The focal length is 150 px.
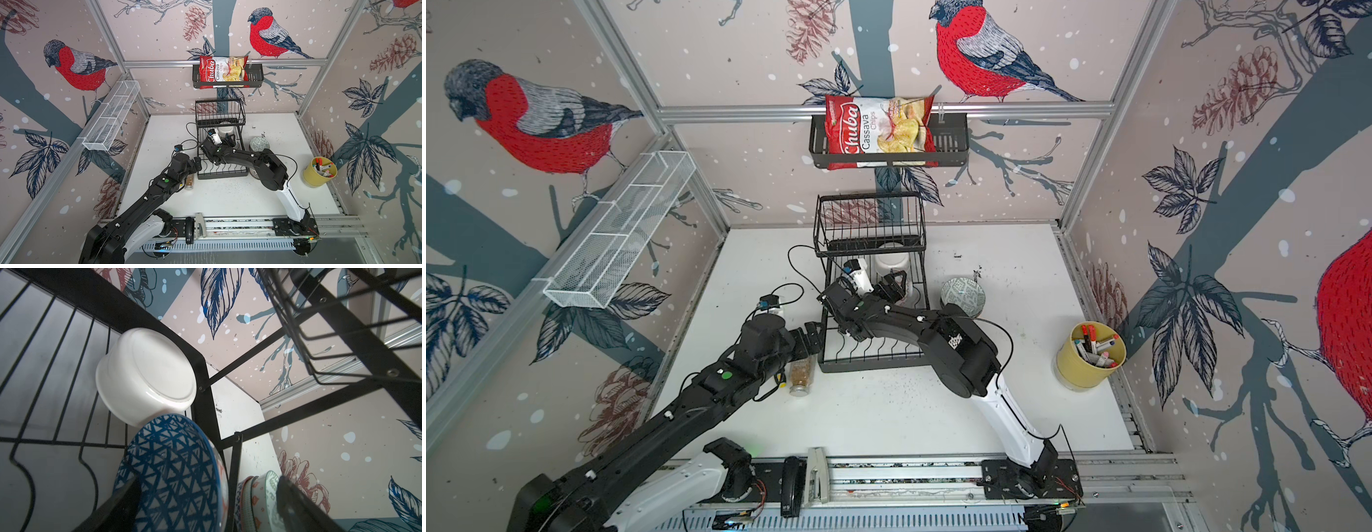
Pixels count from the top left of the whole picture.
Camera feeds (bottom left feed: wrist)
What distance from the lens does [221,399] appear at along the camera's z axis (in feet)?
1.356

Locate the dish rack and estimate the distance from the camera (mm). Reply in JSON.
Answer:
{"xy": [89, 297], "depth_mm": 172}

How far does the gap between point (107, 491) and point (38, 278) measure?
212mm

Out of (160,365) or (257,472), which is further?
(257,472)

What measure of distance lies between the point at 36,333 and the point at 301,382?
0.746 meters

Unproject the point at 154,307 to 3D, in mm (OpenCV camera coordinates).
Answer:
(-131, -201, 343)

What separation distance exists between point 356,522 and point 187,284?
0.746m

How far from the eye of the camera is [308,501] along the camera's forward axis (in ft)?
0.237

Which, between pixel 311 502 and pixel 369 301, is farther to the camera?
pixel 369 301

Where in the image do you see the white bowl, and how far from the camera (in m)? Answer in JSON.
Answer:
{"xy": [147, 373], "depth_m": 0.145}

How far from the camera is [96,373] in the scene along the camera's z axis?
158 millimetres

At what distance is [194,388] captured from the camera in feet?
0.645

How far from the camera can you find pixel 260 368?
566 mm

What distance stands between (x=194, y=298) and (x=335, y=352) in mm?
523

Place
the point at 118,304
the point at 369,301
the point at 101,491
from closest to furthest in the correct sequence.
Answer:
the point at 101,491
the point at 118,304
the point at 369,301

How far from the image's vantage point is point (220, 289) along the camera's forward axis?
0.341 meters

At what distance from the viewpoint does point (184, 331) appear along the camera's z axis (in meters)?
0.400

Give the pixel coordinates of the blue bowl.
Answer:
(172, 470)

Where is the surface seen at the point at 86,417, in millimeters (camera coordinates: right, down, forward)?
(-118, 15, 141)

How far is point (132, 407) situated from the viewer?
0.147 metres
